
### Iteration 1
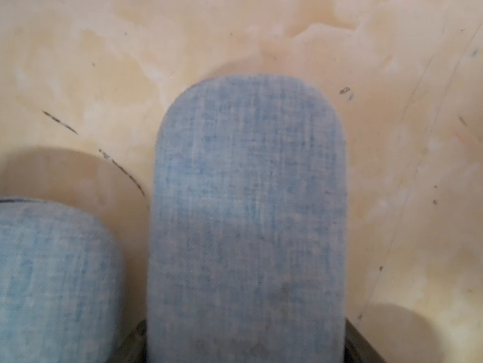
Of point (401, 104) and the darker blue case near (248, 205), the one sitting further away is point (401, 104).
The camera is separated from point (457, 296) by 11.2cm.

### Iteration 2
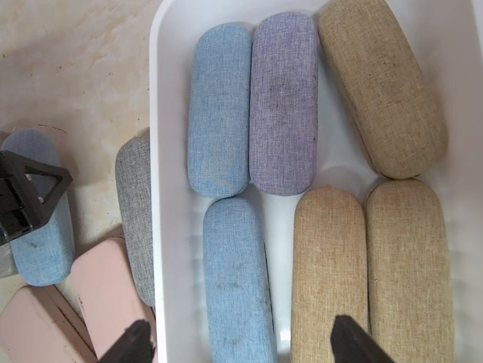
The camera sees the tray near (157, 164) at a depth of 22.4cm.
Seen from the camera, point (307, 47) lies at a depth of 24.4cm.
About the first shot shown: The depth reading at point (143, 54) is 10.3cm.
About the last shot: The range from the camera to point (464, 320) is 20.3cm.
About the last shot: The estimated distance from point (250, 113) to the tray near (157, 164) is 9.7cm.
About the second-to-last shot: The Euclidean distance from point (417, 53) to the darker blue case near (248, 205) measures 9.7cm.
